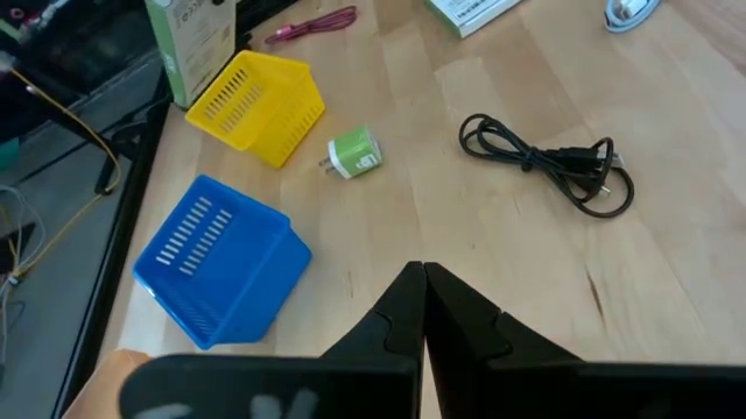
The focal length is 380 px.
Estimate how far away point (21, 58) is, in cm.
188.2
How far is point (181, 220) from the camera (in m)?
0.371
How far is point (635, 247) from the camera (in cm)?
22.6
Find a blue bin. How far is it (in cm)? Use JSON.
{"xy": [222, 263], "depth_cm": 38.1}
